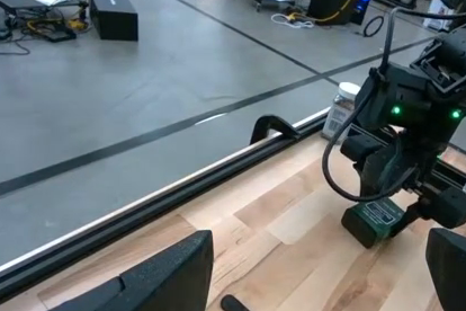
how far forward must the claw go to be level with the tin at pixel 377,221
Give it in inches. Roughly is fine. Roughly 14 inches.
Before grasping the tin at pixel 377,221, does the gripper need to go left? (yes/no) no
